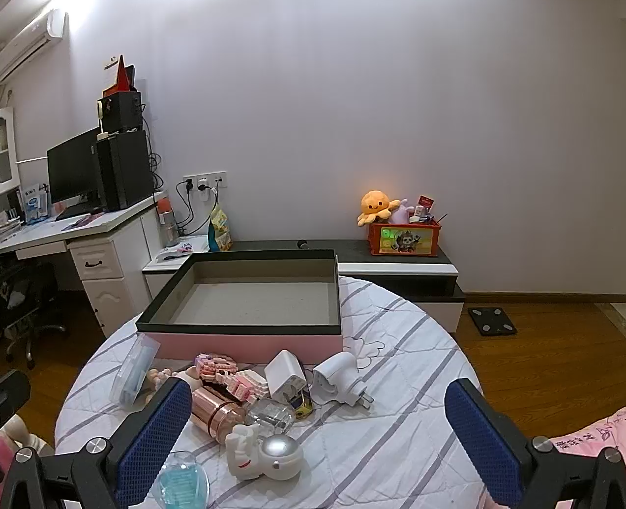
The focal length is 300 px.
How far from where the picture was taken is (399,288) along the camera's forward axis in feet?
4.273

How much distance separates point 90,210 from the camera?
4.301 feet

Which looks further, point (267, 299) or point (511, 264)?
point (511, 264)

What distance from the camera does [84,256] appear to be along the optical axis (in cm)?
110.0

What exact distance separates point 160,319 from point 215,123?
1.274m

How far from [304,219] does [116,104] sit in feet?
3.750

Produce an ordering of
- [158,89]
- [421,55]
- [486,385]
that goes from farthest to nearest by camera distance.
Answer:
[158,89] > [421,55] > [486,385]

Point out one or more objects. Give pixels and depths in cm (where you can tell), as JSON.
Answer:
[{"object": "copper cylinder", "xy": [214, 411], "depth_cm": 25.3}, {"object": "clear blue dome", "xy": [182, 487]}, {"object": "shallow pink tray", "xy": [253, 298], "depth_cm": 50.9}, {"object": "striped quilted round table", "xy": [372, 490], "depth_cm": 20.3}]

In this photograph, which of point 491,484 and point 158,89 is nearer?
point 491,484

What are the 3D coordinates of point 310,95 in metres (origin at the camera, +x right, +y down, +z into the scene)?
(-0.013, -0.775, 1.331)

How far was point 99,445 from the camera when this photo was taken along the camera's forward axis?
55mm

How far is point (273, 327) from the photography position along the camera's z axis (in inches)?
13.76

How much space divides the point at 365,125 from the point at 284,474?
1.455m

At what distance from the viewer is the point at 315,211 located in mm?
1558

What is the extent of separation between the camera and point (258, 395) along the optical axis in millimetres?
297

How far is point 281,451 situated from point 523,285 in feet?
6.604

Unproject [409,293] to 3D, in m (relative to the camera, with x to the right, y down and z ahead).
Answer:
(0.427, 0.165, 1.292)

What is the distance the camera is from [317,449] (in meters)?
0.250
